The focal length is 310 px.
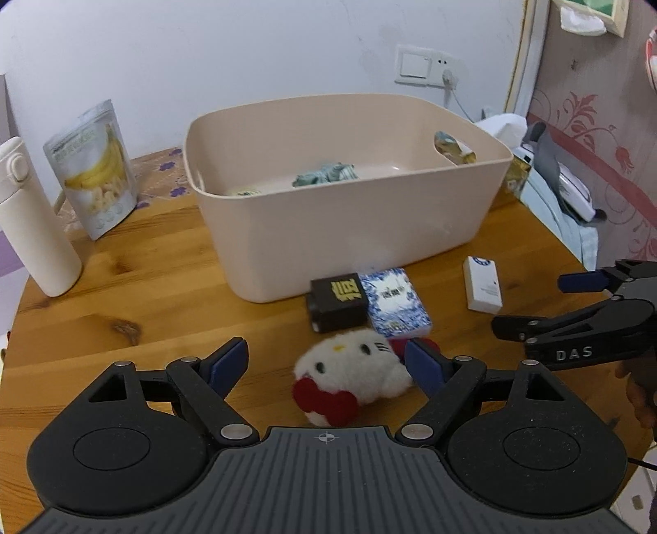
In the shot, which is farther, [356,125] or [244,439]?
[356,125]

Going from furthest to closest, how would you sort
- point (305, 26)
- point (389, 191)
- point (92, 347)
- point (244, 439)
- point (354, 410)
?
point (305, 26) > point (92, 347) > point (389, 191) > point (354, 410) > point (244, 439)

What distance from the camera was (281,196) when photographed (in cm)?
17.1

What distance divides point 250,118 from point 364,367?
286 millimetres

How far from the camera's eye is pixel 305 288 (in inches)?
9.93

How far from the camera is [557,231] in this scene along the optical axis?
1.345ft

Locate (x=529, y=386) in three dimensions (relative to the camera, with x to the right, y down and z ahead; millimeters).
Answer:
(65, 38, 77)

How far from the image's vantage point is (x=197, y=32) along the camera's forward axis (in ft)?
1.203

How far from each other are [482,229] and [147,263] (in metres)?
0.396

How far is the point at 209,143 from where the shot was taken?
30.2 centimetres

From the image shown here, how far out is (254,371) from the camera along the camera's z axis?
0.716 feet

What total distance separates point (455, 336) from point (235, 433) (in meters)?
0.226

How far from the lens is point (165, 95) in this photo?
16.73 inches

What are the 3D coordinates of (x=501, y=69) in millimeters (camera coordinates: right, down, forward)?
(468, -531, 588)

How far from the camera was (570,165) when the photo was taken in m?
0.566

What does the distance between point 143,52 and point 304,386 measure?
555 mm

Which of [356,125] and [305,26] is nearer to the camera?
[356,125]
